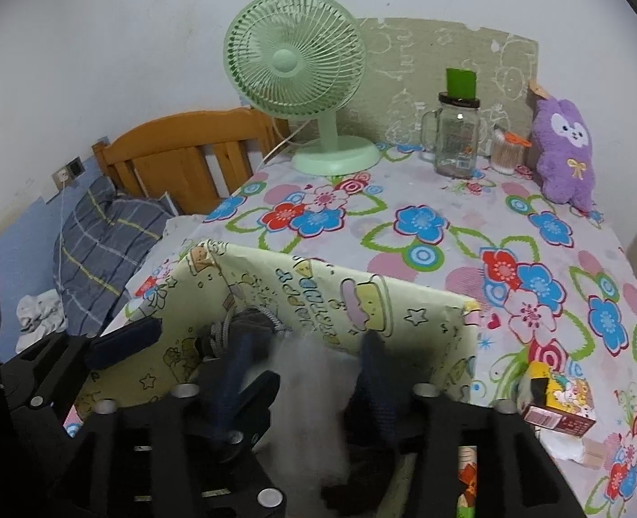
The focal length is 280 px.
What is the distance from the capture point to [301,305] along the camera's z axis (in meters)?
0.19

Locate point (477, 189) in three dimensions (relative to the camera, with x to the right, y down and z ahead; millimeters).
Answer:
(265, -116, 398)

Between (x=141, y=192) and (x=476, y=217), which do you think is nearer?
(x=476, y=217)

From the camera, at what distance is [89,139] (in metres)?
0.89

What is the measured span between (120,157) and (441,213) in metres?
1.16

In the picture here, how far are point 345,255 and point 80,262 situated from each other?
3.062 feet

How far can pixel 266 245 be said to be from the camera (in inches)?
13.83

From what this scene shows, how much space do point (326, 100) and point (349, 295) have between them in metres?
0.33

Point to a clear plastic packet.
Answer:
[307,409]

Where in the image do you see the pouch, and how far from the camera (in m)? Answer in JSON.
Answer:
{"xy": [244, 323], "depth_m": 0.193}

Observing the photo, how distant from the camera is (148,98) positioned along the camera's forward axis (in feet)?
2.20

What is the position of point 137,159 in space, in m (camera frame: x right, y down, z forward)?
(-0.688, -0.388, 0.851)

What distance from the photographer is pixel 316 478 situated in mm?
141

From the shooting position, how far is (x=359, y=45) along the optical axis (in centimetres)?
29.6

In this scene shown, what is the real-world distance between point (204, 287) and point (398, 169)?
15.64 inches

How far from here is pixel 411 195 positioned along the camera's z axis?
399 millimetres

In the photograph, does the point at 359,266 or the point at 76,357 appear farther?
the point at 359,266

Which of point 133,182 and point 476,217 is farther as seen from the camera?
point 133,182

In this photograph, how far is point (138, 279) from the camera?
0.48m
